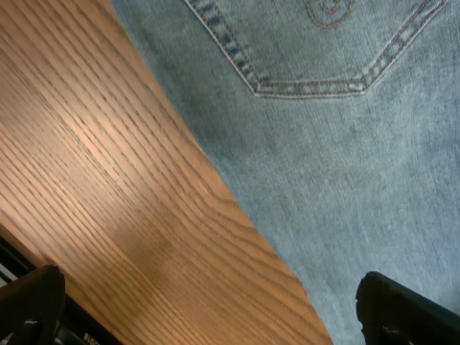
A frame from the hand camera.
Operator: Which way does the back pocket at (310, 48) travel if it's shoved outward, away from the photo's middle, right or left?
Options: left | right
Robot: right
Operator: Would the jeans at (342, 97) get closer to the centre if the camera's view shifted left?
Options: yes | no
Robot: no
